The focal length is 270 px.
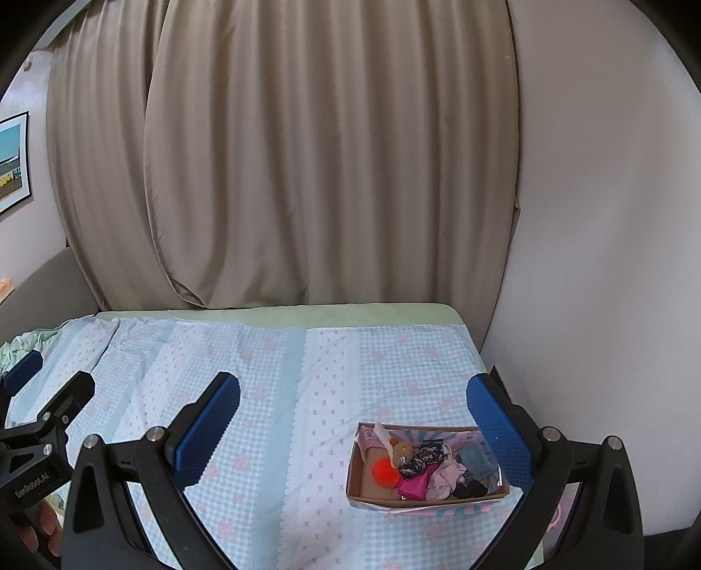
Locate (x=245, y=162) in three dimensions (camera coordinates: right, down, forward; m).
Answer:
(-0.323, -0.405, 0.700)

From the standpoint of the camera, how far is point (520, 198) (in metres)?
0.652

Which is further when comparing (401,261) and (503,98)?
(401,261)

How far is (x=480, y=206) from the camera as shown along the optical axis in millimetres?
722

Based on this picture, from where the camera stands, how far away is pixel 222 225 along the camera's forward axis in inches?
31.14

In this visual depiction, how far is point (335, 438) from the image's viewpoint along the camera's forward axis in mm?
514

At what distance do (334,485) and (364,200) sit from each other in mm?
740

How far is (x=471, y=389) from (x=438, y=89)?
81.8 cm

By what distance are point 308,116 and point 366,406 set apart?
0.781 metres

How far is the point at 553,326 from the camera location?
0.537 m

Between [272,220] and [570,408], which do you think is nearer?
[570,408]

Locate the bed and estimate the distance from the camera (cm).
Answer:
[281,395], 60.6 cm

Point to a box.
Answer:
(427, 500)

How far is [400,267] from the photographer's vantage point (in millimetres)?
898

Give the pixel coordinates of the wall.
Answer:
(592,263)

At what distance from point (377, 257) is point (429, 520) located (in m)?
0.740

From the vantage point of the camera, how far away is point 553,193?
0.496 m

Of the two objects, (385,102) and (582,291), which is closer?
(582,291)

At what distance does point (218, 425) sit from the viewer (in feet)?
0.274

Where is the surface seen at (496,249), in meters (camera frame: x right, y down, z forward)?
(0.455, -0.150, 0.758)
